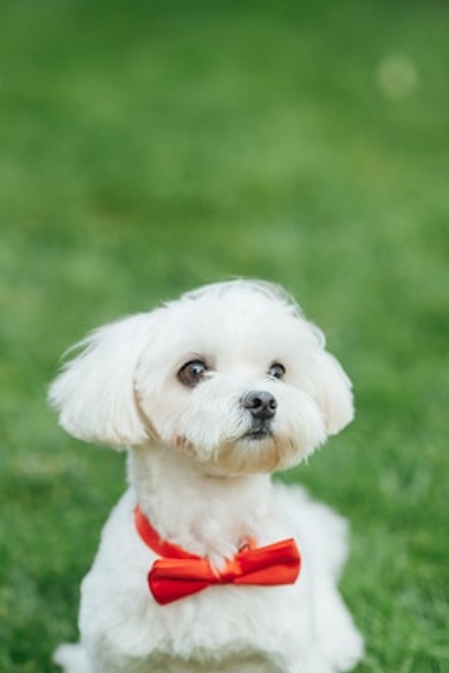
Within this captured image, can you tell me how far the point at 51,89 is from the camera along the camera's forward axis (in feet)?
22.6

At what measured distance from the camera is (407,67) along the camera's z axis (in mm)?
7328

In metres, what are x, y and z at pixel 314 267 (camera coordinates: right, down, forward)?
(0.39, -0.30, 4.94)

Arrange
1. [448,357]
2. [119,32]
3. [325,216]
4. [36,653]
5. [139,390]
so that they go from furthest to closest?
[119,32]
[325,216]
[448,357]
[36,653]
[139,390]

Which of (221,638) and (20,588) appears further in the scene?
(20,588)

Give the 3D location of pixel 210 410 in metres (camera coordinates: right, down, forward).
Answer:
(-0.03, 0.14, 2.05)

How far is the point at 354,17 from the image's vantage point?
27.5 feet

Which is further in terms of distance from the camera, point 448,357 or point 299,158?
point 299,158

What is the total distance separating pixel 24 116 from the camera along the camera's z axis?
21.4 feet

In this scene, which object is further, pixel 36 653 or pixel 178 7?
pixel 178 7

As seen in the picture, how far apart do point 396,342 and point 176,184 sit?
1.81 metres

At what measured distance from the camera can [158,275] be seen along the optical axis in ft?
16.0

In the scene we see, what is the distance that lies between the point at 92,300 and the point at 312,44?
3783 millimetres

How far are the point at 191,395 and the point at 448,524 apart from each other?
1477 mm

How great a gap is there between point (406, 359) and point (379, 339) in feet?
0.53

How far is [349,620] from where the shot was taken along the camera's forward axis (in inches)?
108

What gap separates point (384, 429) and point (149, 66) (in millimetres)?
4159

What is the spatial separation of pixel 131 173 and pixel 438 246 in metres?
1.66

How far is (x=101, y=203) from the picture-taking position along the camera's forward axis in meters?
5.57

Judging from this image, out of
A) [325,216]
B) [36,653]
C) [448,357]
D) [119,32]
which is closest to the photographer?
[36,653]

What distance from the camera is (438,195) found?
5631 millimetres

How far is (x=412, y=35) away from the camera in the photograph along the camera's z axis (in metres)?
7.98

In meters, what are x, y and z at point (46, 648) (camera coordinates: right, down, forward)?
(-0.45, 0.79, 2.82)
